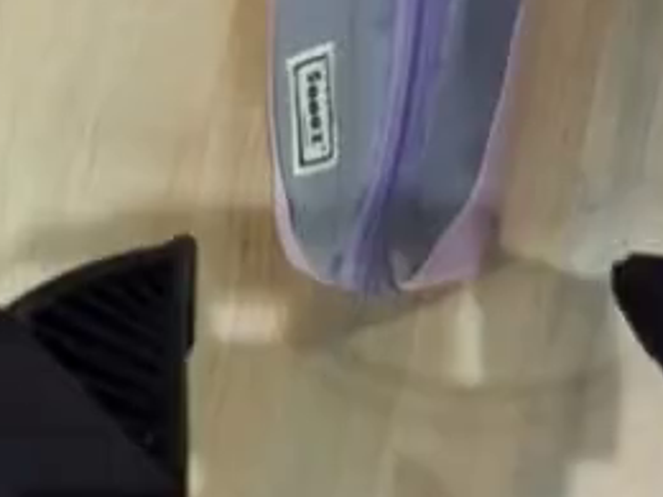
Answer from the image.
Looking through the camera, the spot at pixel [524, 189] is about 0.356 m away.
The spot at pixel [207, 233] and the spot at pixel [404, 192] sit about 0.102 m from each other.
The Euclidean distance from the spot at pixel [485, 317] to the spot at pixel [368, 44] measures 0.126 m.
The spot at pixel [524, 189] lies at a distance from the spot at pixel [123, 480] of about 0.258 m.
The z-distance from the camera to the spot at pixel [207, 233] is 0.347 m.
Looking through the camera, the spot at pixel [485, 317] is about 0.352 m away.
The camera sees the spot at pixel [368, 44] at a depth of 0.269 m.
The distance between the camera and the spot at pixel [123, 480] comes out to 0.124 m.
